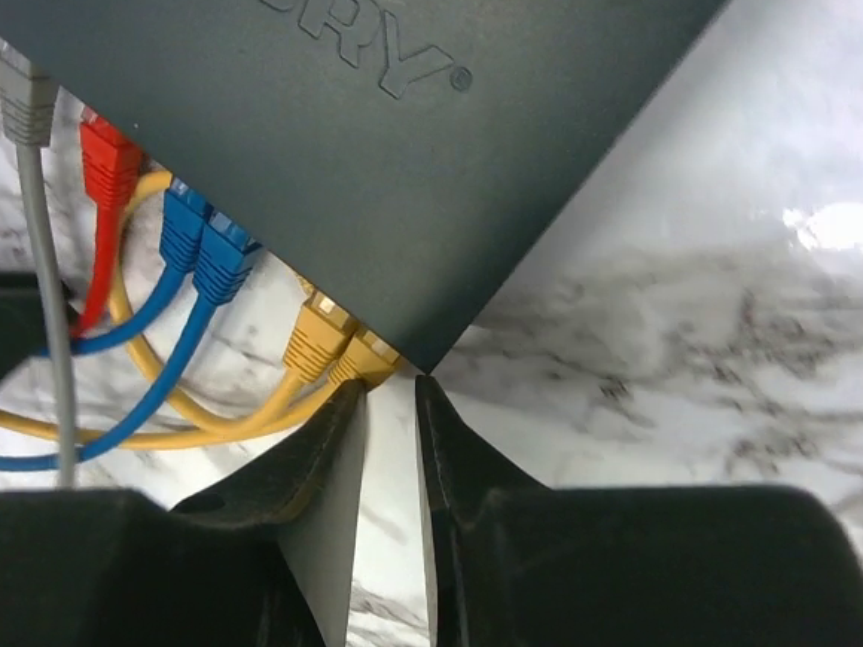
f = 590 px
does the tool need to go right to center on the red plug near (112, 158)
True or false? false
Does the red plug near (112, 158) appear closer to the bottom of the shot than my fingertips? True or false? false
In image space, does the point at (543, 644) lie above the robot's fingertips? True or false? false
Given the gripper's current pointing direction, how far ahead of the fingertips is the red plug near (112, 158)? 0.044 metres
